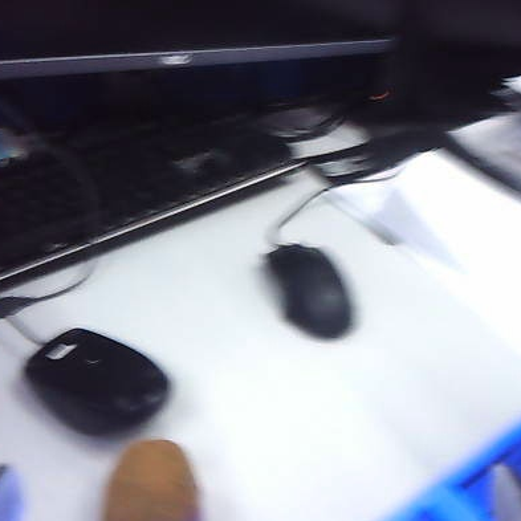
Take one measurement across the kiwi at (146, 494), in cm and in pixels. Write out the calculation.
Real size ≈ 4.8 cm
Endpoints: (104, 494), (198, 494)
Size in the image = 198 − 104 = 94 px
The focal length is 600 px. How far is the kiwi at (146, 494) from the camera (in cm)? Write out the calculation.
Depth = focal length × real size / size in the image = 600 × 4.8 / 94 = 30.6 cm
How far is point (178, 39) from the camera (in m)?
0.608
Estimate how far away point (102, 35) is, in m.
0.562
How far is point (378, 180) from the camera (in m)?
0.749
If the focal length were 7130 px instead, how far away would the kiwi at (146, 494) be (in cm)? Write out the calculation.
Depth = focal length × real size / size in the image = 7130 × 4.8 / 94 = 364.1 cm
